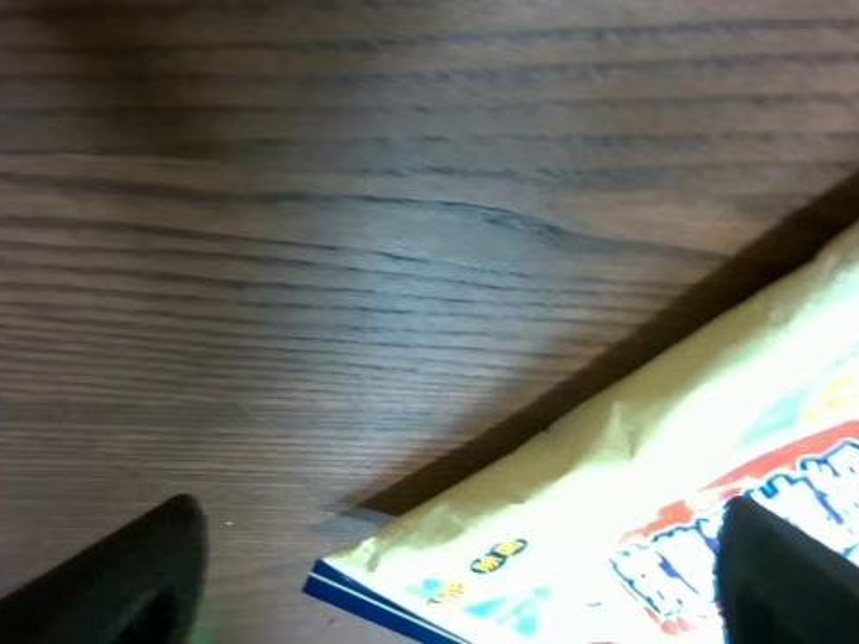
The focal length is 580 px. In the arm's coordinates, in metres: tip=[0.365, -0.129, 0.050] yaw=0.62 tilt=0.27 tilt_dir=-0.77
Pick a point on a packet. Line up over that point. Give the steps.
Packet: at (829, 408)
Going straight down, the gripper lands at: (436, 306)
Error right in the picture ≈ 0.091 m
Error up in the picture ≈ -0.013 m
Picture right, in the arm's axes = (cos(yaw), sin(yaw)) = (cos(0.62), sin(0.62)) = (0.814, 0.581)
Picture up, in the arm's axes = (-sin(yaw), cos(yaw)) = (-0.581, 0.814)
Move = error right × picture right + error up × picture up = 0.091 × (0.814, 0.581) + (-0.013) × (-0.581, 0.814) = (0.082, 0.042) m
Goal = tip + move = (0.365, -0.129) + (0.082, 0.042) = (0.447, -0.087) m
Distance to move = √(0.082² + 0.042²) = 0.092 m
Lined up before moving (within 0.02 m)? 0.092 ≥ 0.02, so no
